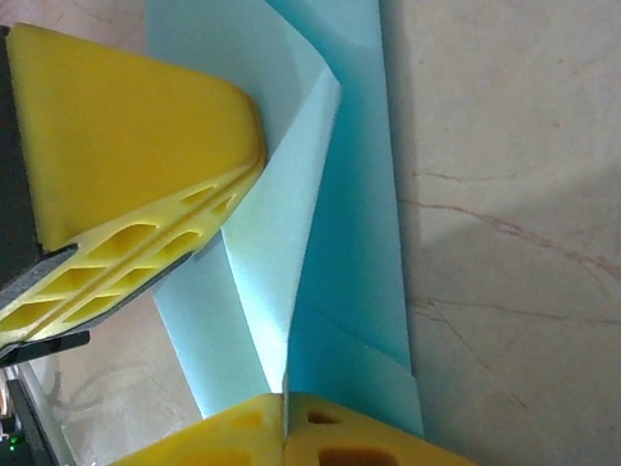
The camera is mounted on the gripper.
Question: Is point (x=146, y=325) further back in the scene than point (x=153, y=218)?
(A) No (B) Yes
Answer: (B)

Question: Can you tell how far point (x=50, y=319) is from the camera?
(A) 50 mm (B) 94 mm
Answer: (B)

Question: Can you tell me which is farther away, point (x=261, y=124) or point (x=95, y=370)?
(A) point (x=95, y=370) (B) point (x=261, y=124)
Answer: (A)

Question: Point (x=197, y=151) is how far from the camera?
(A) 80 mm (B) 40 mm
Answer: (A)

